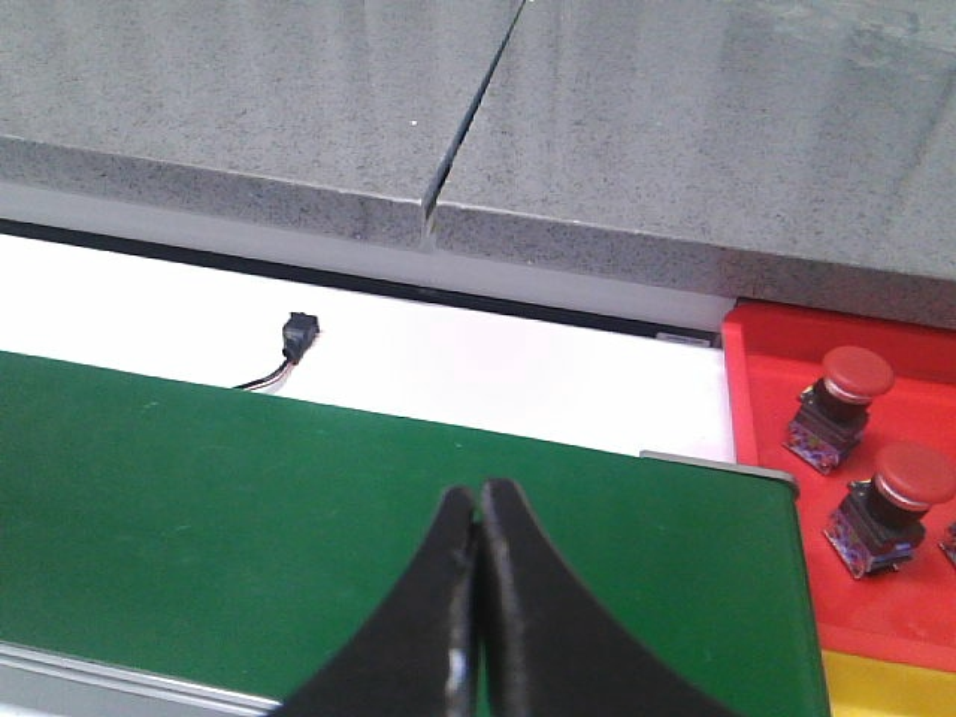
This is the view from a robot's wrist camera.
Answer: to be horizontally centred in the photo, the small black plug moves right.
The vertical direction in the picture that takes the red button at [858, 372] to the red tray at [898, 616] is down.
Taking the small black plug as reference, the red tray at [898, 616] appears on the right side in the photo.
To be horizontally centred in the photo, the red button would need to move left.
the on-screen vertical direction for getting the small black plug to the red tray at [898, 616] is down
